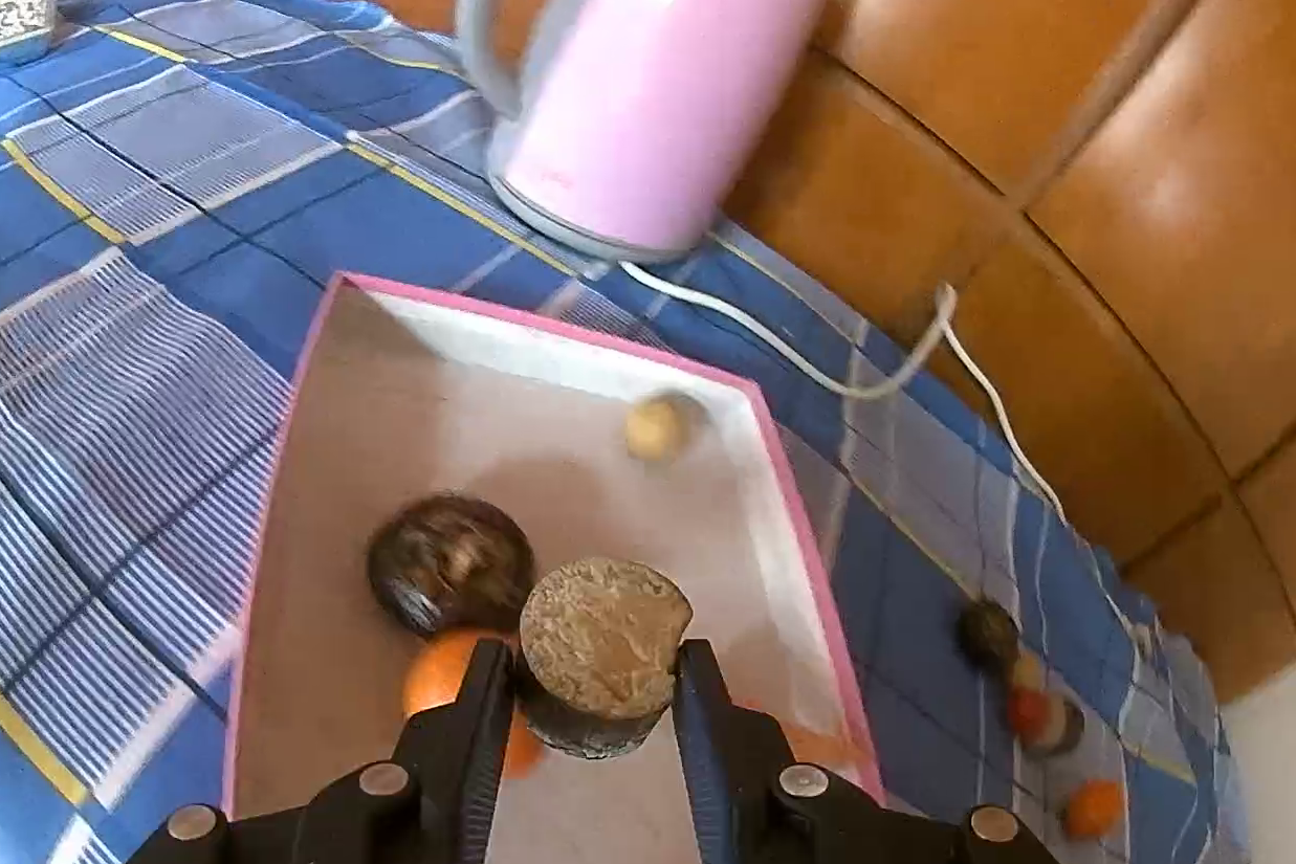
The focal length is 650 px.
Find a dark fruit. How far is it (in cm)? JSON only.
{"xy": [446, 558], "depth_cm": 16.9}
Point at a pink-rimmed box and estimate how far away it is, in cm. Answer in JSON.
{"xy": [762, 427], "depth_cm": 26.8}
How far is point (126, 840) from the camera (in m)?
0.11
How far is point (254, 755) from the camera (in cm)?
13.5
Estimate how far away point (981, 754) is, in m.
0.26
